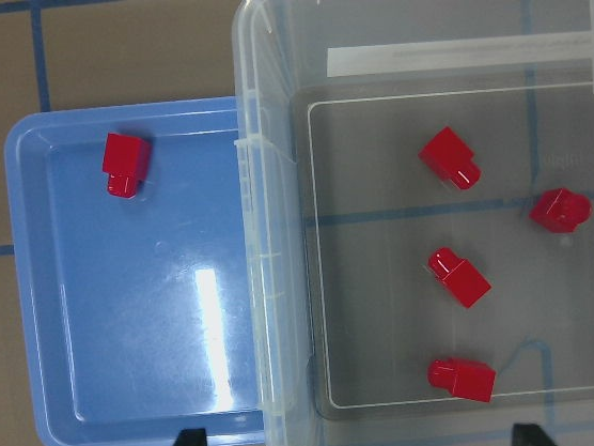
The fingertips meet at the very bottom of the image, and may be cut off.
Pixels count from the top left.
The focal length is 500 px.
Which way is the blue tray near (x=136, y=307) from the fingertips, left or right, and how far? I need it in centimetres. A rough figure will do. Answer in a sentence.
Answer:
The TCP must translate sideways to align with the blue tray near (x=136, y=307), by 20 centimetres left.
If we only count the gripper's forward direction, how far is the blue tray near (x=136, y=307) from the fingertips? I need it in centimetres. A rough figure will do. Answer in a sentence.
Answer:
In the pointing direction, the distance still to close between the jaws and the blue tray near (x=136, y=307) is 34 centimetres.
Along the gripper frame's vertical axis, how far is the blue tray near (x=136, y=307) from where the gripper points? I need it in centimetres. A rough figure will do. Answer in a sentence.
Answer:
The up/down move of the end effector in its own frame that lines it up with the blue tray near (x=136, y=307) is 3 centimetres down.
